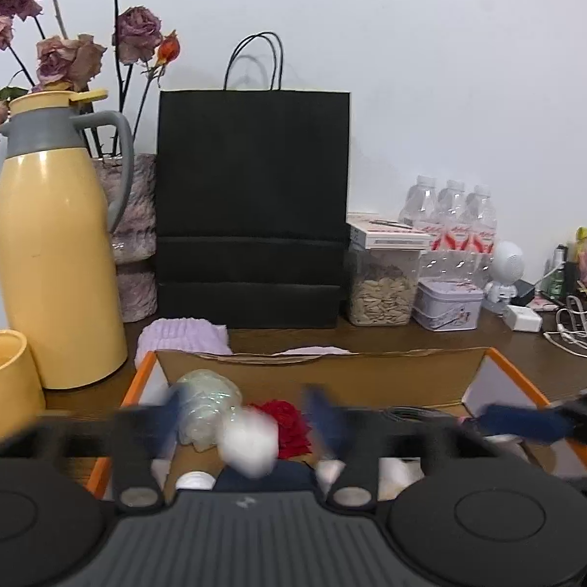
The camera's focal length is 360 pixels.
<question>width of the black paper bag at (251,207)?
A: 15.3 in
B: 6.4 in
C: 9.9 in</question>
<answer>C</answer>
<question>Can you see whether the orange box at (144,368) or the black paper bag at (251,207) is farther from the camera?
A: the black paper bag
B: the orange box</question>
<answer>A</answer>
<question>please estimate depth for the yellow jug at (52,255)
A: 3.9 in
B: 2.2 in
C: 12.1 in
D: 6.8 in</question>
<answer>C</answer>
<question>How far is the tabletop at (91,396) from where the picture was taken?
A: 36.0 in
B: 13.7 in
C: 22.2 in</question>
<answer>B</answer>
